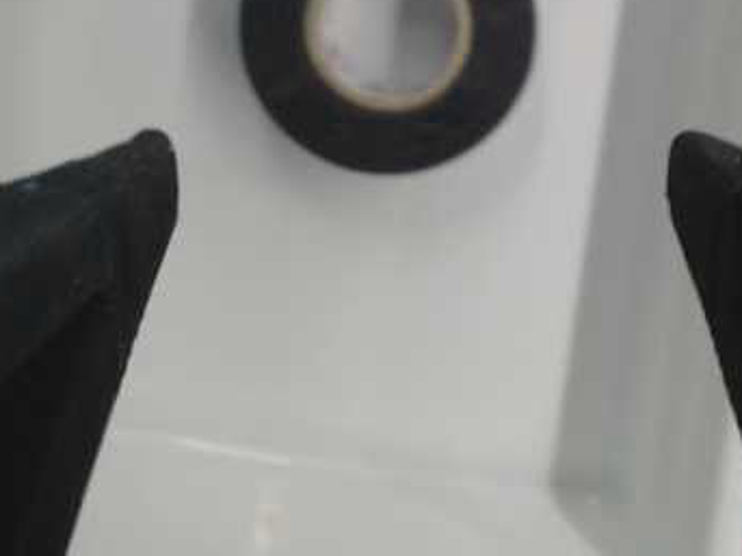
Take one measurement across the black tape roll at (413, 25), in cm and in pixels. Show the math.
Real size ≈ 6.5 cm
Endpoints: (241, 25), (533, 25)
Size in pixels = 533 - 241 = 292 px
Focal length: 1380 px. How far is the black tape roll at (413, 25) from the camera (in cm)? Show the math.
Distance = focal length × real size / size in pixels = 1380 × 6.5 / 292 = 30.7 cm
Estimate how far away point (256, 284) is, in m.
0.34
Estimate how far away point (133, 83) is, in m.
0.33
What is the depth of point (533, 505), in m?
0.33
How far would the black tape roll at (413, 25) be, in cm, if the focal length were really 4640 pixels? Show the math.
Distance = focal length × real size / size in pixels = 4640 × 6.5 / 292 = 103.3 cm
